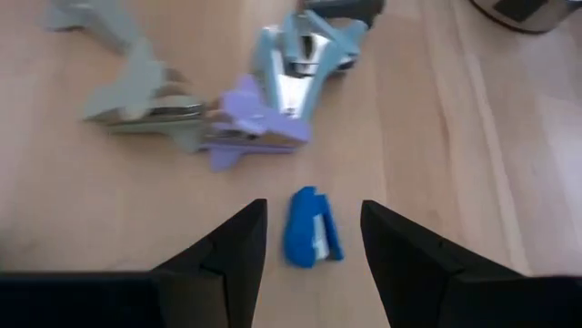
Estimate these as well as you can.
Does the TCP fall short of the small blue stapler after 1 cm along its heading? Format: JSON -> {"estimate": true}
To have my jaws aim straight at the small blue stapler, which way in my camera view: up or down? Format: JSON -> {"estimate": "down"}
